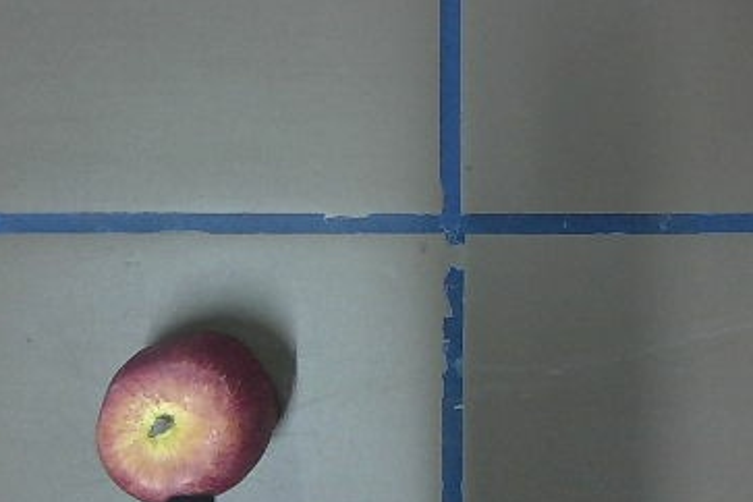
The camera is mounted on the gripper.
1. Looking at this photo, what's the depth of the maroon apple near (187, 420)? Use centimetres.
~41.9 centimetres
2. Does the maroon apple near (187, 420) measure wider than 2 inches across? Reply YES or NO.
YES
